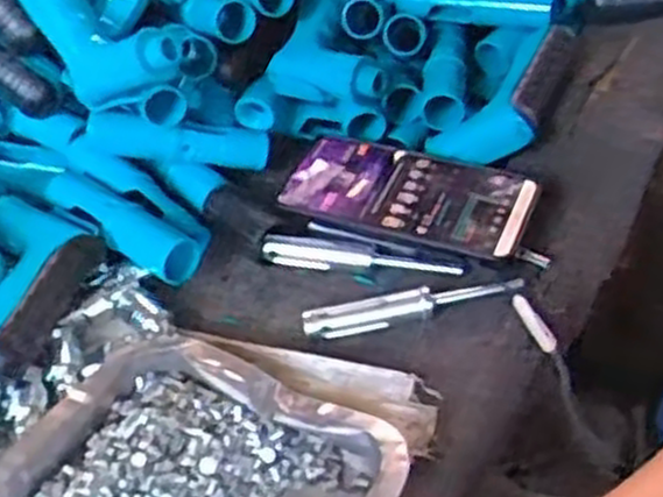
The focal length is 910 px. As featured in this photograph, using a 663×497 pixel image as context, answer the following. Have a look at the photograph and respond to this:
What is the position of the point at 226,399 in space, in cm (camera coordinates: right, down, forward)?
(-5.4, 7.9, 49.0)

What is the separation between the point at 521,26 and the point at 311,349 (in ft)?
1.024

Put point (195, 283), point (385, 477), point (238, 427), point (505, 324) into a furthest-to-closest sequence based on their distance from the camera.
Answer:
point (195, 283)
point (505, 324)
point (238, 427)
point (385, 477)

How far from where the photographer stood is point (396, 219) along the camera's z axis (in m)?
0.574

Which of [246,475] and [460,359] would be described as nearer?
[246,475]

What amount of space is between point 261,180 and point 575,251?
0.771 feet

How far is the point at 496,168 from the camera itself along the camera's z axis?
0.605 m

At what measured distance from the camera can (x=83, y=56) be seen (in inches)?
23.31

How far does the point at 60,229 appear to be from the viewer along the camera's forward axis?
57.1 centimetres

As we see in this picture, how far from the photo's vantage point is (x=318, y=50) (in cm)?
63.7

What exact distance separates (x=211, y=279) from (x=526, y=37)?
0.977 ft

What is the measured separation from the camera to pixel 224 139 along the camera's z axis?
654mm

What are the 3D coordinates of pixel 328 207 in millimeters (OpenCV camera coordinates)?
(-2, -27, 594)

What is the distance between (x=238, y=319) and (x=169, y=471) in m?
0.122

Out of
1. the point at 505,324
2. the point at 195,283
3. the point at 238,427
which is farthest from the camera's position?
the point at 195,283

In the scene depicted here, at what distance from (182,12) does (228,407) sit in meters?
0.327

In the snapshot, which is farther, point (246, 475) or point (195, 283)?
point (195, 283)

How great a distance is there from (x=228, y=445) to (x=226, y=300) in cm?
12.8

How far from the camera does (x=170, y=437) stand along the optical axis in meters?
0.476

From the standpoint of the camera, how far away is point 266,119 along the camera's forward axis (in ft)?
2.186

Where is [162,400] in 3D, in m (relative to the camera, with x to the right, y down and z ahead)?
(-0.089, 0.080, 0.497)

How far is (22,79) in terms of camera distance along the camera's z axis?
66.3cm

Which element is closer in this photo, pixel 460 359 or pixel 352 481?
pixel 352 481
